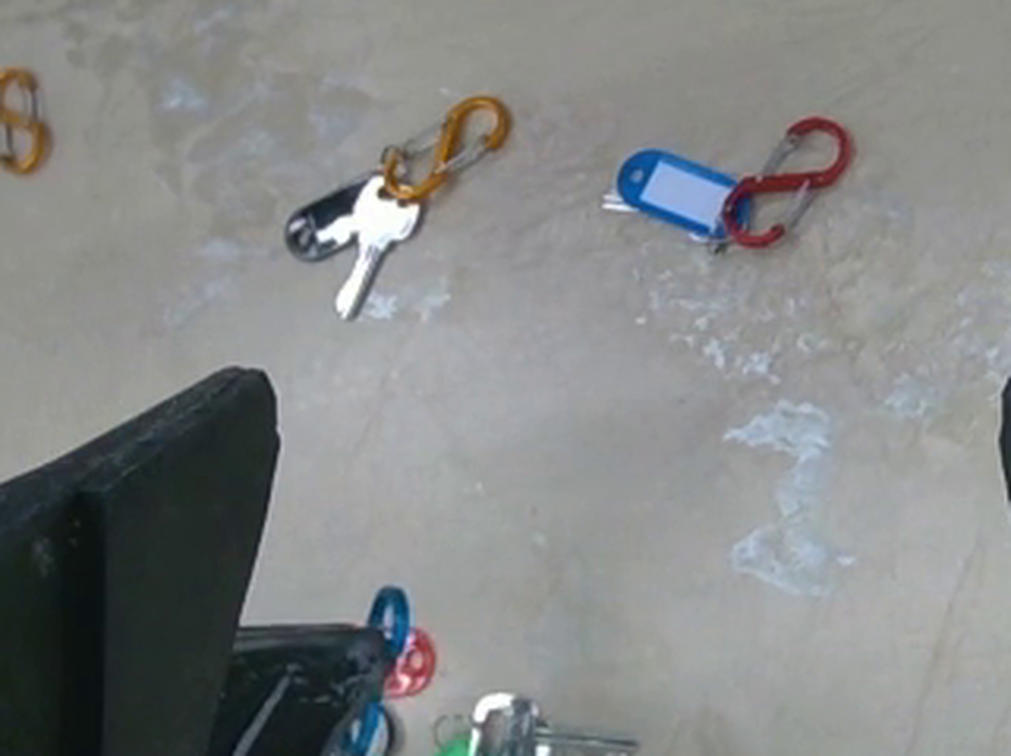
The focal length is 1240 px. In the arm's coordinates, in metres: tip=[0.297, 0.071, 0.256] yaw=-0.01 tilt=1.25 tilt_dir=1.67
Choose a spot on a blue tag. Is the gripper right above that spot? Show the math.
Blue tag: at (669, 187)
Going straight down, the gripper lands at: (901, 577)
Error right in the image ≈ -0.067 m
Error up in the image ≈ 0.129 m
Image right, in the arm's axes = (cos(yaw), sin(yaw)) = (cos(-0.01), sin(-0.01)) = (1.000, -0.010)
Image up, in the arm's axes = (-sin(yaw), cos(yaw)) = (0.010, 1.000)
Move = error right * image right + error up * image up = -0.067 * (1.000, -0.010) + 0.129 * (0.010, 1.000) = (-0.066, 0.130) m
New position = tip + move = (0.297, 0.071) + (-0.066, 0.130) = (0.231, 0.201) m
Length of the move = sqrt((-0.066)^2 + 0.130^2) = 0.146 m
Lined up (within 0.02 m)? 0.146 >= 0.02, so no
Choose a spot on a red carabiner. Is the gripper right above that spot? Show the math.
Red carabiner: at (766, 184)
Going straight down, the gripper lands at: (901, 577)
Error right in the image ≈ -0.033 m
Error up in the image ≈ 0.126 m
Image right, in the arm's axes = (cos(yaw), sin(yaw)) = (cos(-0.01), sin(-0.01)) = (1.000, -0.010)
Image up, in the arm's axes = (-sin(yaw), cos(yaw)) = (0.010, 1.000)
Move = error right * image right + error up * image up = -0.033 * (1.000, -0.010) + 0.126 * (0.010, 1.000) = (-0.032, 0.126) m
New position = tip + move = (0.297, 0.071) + (-0.032, 0.126) = (0.265, 0.197) m
Length of the move = sqrt((-0.032)^2 + 0.126^2) = 0.130 m
Lined up (within 0.02 m)? 0.130 >= 0.02, so no
